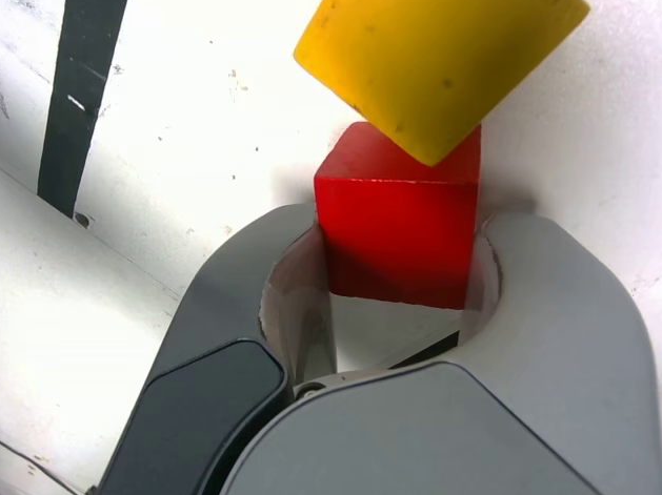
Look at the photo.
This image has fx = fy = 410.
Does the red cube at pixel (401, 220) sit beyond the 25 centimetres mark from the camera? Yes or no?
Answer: no
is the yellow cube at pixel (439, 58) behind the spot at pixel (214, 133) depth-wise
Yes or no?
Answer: no
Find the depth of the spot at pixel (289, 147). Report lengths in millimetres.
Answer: 146 millimetres
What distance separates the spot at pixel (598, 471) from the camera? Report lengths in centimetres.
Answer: 4.8 centimetres
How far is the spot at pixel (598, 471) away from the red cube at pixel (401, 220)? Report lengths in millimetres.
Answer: 66 millimetres
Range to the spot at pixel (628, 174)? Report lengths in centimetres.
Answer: 11.9 centimetres
